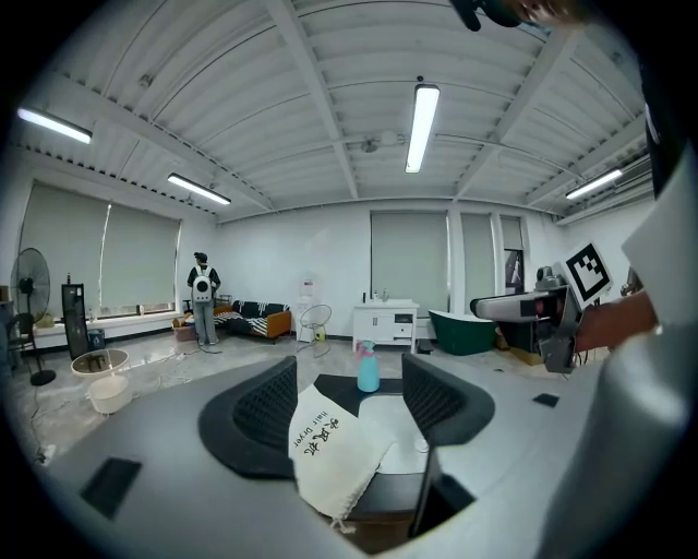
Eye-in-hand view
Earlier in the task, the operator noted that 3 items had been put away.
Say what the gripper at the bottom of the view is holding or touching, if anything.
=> A cream cloth bag with dark writing on it lies between the gripper's black jaws, seemingly touching them.
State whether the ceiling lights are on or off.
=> On
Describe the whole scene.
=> This is a wide fisheye view of a bright room with white walls, a white ribbed ceiling and long ceiling lights. A gripper with black jaws is in the foreground, and a person wearing a white backpack stands at the far left near a sofa. A white cabinet, a dark green tub and several fans are also around the room.
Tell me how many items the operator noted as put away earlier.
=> 3 items
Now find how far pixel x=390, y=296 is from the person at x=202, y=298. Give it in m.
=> around 3.3 m
